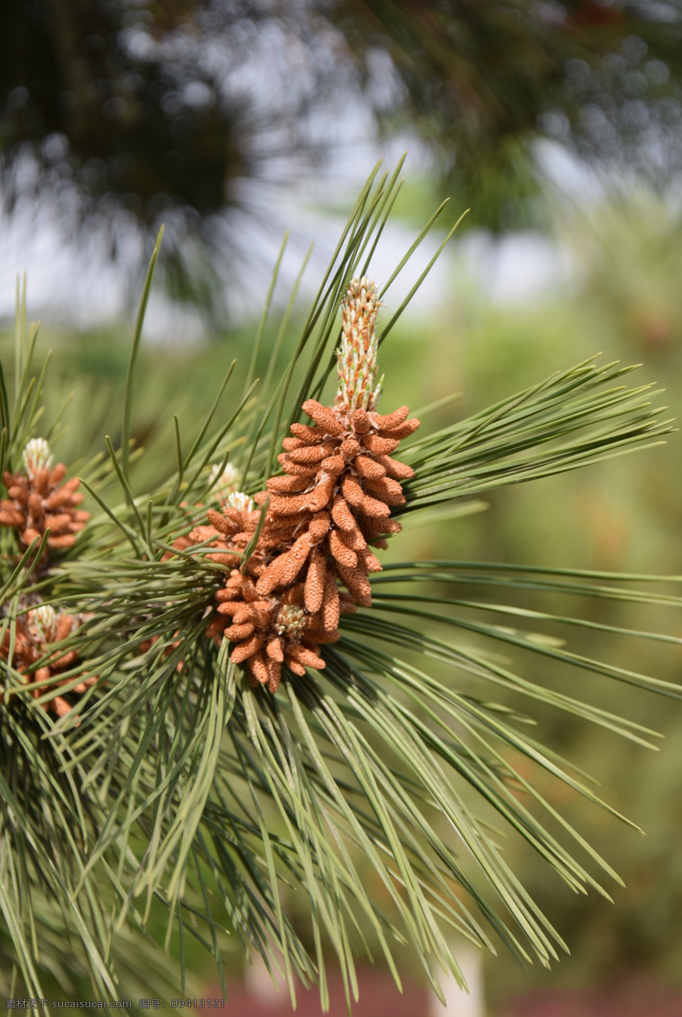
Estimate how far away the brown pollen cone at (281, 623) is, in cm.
59.6
